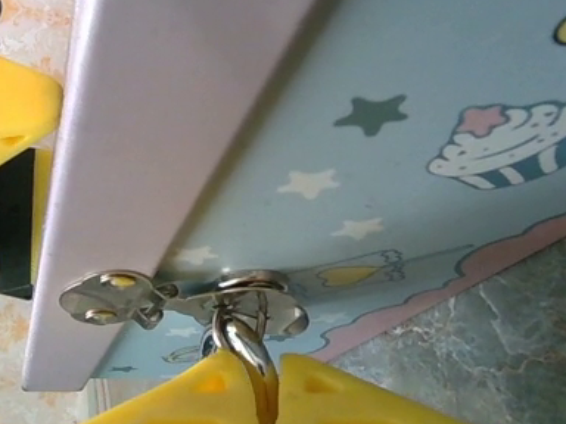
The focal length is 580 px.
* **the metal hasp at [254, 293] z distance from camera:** 10.0 cm.
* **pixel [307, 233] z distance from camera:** 8.5 cm.
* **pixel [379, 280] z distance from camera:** 10.3 cm.
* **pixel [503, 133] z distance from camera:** 6.4 cm.
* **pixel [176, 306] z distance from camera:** 10.4 cm.
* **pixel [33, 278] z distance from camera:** 22.0 cm.
